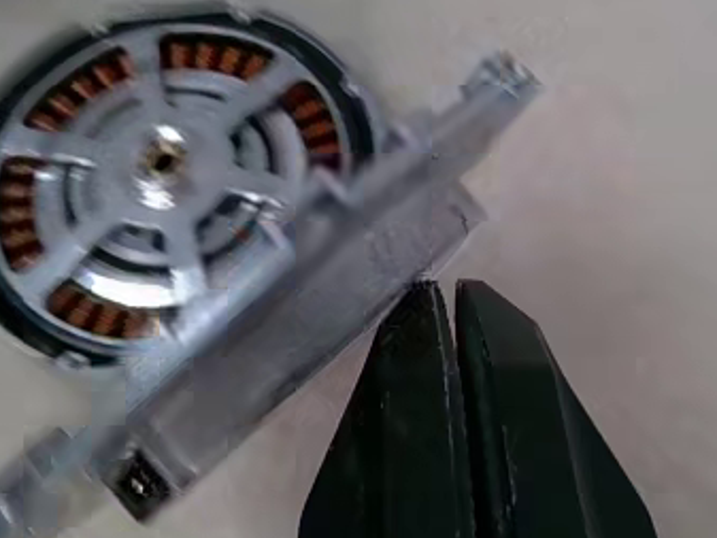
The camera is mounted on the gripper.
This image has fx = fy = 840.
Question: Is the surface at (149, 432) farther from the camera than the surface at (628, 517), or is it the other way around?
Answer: surface at (149, 432)

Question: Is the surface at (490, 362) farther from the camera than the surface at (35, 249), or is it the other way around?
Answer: surface at (35, 249)

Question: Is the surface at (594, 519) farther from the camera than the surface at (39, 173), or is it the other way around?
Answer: surface at (39, 173)

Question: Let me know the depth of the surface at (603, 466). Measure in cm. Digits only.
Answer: 7.3

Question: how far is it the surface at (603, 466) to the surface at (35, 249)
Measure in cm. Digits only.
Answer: 13.7

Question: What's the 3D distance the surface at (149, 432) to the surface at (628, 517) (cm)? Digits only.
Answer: 5.2

